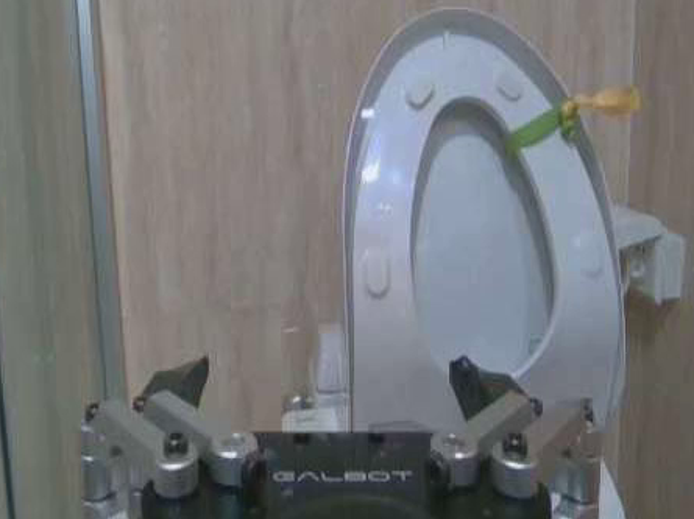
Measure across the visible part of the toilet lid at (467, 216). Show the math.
Real size ≈ 37.1 cm
Endpoints: (343, 223), (608, 210)
Size in pixels = √((608 − 343)² + (223 − 210)²) = 265 px
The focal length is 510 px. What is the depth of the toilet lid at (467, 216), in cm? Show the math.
Depth = focal length × real size ÷ size in pixels = 510 × 37.1 ÷ 265 = 71.4 cm
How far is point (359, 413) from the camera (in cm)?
69.5
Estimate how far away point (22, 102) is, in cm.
76.3
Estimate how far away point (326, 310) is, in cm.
103.4
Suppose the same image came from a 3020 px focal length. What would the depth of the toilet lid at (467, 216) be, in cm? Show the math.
Depth = focal length × real size ÷ size in pixels = 3020 × 37.1 ÷ 265 = 422.8 cm
